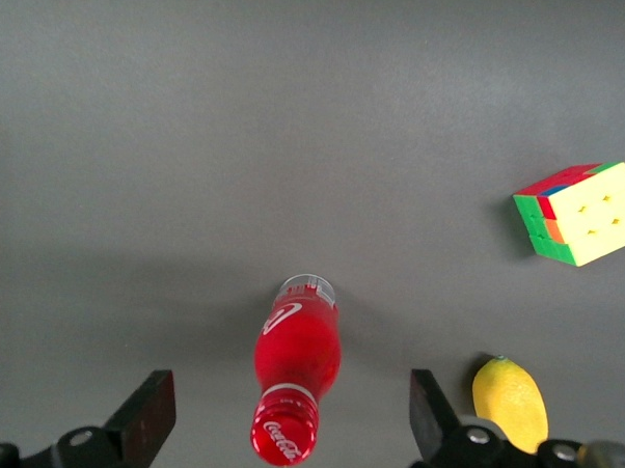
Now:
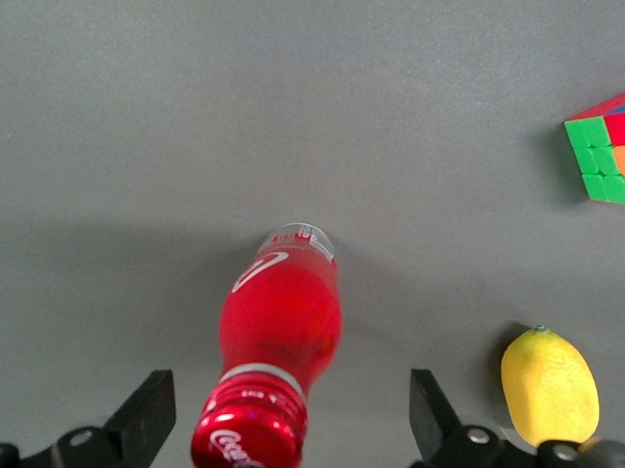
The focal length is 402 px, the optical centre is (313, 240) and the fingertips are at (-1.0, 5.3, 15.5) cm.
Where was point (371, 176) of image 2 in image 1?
[363, 237]
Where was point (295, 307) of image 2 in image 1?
[307, 346]
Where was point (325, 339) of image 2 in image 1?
[329, 367]
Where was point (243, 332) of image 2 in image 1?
[275, 362]
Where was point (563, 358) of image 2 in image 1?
[517, 382]
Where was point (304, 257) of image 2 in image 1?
[313, 307]
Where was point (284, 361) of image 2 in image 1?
[303, 382]
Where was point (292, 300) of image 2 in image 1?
[305, 341]
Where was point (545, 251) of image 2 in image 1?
[503, 295]
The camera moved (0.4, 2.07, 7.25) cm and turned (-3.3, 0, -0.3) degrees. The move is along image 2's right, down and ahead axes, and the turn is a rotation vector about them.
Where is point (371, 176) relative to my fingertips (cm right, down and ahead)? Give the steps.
Same point in image 1: (363, 237)
Lens distortion: small
With the camera's turn undone = (363, 237) rotated by (3.3, 0, 0.3) degrees = (363, 214)
Parallax in y = 214 - 176 = 38 px
Pixels from centre = 214 - 240 = -26 px
Depth = (focal length * move down - pixels from centre * move ahead) / parallax = (402 * 2.07 - (-26) * 7.25) / 38 = (832.14 - (-188.5)) / 38 = 1020.64 / 38 = 26.9 cm
Right of the camera = (x - centre x) * depth / focal length = (371 - 313) * 26.9 / 402 = 3.9 cm
Down from the camera = (y - centre y) * depth / focal length = (176 - 240) * 26.9 / 402 = -4.3 cm
From the fingertips = (right, down, depth) - fingertips = (3.9, -4.3, 26.9) - (-1.0, 5.3, 15.5) = (4.9, -9.6, 11.4) cm
Between the fingers? no
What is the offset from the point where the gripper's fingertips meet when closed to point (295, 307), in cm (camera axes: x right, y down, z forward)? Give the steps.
Same point in image 1: (307, 346)
Lens distortion: small
With the camera's turn undone = (307, 346) rotated by (3.3, 0, 0.3) degrees = (307, 322)
Parallax in y = 322 - 307 = 15 px
Pixels from centre = 322 - 240 = 82 px
Depth = (focal length * move down - pixels from centre * move ahead) / parallax = (402 * 2.07 - 82 * 7.25) / 15 = (832.14 - 594.5) / 15 = 237.64 / 15 = 15.8 cm
Right of the camera = (x - centre x) * depth / focal length = (295 - 313) * 15.8 / 402 = -0.7 cm
Down from the camera = (y - centre y) * depth / focal length = (307 - 240) * 15.8 / 402 = 2.6 cm
From the fingertips = (right, down, depth) - fingertips = (-0.7, 2.6, 15.8) - (-1.0, 5.3, 15.5) = (0.3, -2.7, 0.3) cm
Between the fingers? no
